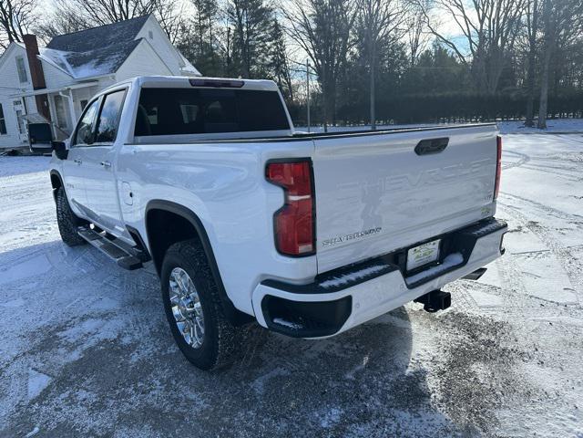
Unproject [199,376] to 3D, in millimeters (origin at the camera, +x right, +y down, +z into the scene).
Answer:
(-642, 1102, 2994)

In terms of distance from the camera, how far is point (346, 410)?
8.52 ft

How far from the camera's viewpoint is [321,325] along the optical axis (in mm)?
2244

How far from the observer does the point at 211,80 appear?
4.14m

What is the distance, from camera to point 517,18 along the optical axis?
119ft

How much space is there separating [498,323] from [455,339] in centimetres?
47

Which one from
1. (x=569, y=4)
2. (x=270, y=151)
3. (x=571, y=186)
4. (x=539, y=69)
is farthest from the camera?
(x=539, y=69)

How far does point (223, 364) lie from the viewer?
2852mm

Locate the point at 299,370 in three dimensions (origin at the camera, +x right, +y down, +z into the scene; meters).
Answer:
(0.05, 1.07, 3.01)

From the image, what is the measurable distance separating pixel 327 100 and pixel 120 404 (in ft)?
137

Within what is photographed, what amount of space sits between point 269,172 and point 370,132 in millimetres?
766

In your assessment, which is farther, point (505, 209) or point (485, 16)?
point (485, 16)

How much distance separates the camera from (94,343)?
11.5 feet

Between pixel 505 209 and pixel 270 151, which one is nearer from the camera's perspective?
pixel 270 151

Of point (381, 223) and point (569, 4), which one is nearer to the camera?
point (381, 223)

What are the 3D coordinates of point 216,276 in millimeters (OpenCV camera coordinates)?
(-458, 352, 2602)

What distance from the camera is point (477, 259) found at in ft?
9.95

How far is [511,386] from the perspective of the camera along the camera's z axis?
2.71 m

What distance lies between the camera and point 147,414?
264cm

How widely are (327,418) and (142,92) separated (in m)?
3.13

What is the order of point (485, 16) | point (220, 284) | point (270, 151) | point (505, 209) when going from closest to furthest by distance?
1. point (270, 151)
2. point (220, 284)
3. point (505, 209)
4. point (485, 16)

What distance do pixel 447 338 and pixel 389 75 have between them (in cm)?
4214

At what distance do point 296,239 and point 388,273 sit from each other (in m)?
0.61
